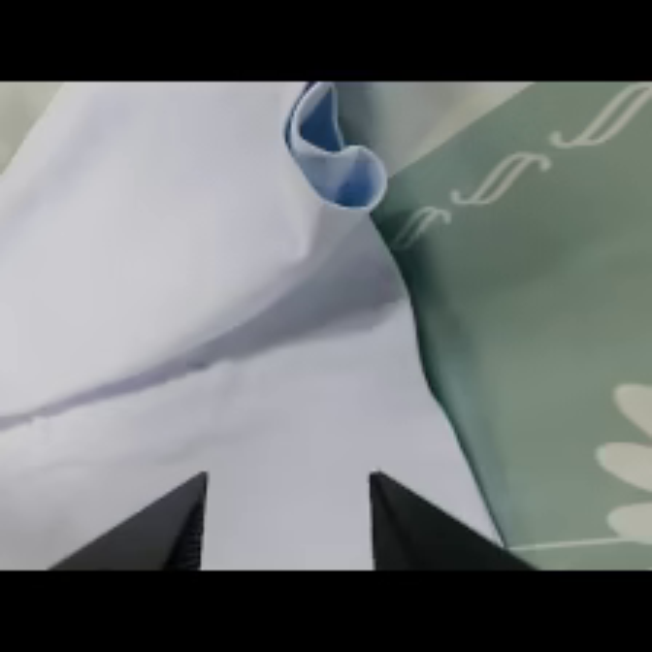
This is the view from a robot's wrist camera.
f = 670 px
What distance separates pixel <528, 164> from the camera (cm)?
19.6 cm

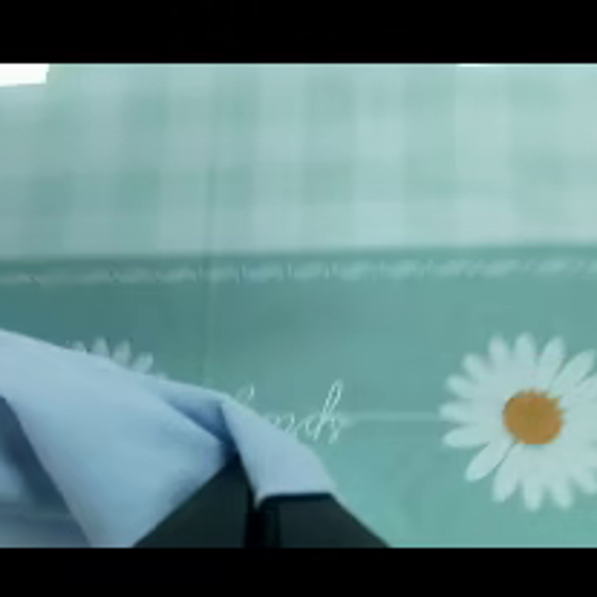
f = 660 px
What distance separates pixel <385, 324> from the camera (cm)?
50.9 cm

